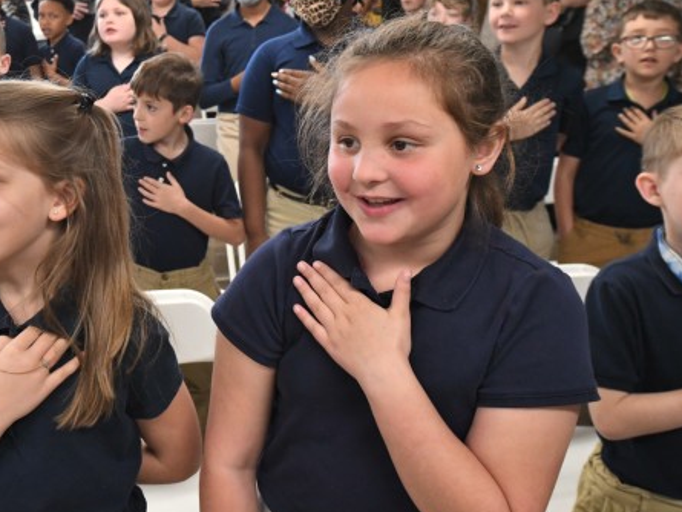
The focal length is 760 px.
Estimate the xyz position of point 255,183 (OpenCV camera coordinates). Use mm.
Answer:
(-255, -216, 2223)

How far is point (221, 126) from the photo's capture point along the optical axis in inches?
136

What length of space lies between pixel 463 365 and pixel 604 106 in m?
1.80

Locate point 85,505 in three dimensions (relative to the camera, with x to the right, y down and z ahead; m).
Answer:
(-0.33, 0.32, 0.97)

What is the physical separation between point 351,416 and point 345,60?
1.33 ft

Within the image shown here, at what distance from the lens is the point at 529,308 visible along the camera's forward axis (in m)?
0.83

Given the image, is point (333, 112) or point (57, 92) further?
point (57, 92)

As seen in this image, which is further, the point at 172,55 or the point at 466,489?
the point at 172,55

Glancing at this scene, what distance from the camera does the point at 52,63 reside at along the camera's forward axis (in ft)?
12.1

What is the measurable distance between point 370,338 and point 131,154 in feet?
4.81

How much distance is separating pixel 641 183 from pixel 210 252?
1.49 m

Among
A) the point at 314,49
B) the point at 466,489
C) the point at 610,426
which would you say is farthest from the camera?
the point at 314,49

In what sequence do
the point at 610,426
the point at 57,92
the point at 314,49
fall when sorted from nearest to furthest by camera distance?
the point at 57,92, the point at 610,426, the point at 314,49

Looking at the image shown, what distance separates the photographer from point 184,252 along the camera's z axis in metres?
2.08

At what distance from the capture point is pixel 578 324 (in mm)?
851

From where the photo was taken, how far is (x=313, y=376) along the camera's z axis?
2.87 feet

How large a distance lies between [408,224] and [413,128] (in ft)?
0.34

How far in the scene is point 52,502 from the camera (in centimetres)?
95

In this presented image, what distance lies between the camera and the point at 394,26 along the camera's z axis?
0.86 metres

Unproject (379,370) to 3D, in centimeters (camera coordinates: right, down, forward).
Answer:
(4, 12, 79)

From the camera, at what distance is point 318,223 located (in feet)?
3.11

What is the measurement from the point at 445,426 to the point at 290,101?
4.65ft

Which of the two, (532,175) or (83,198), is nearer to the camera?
(83,198)
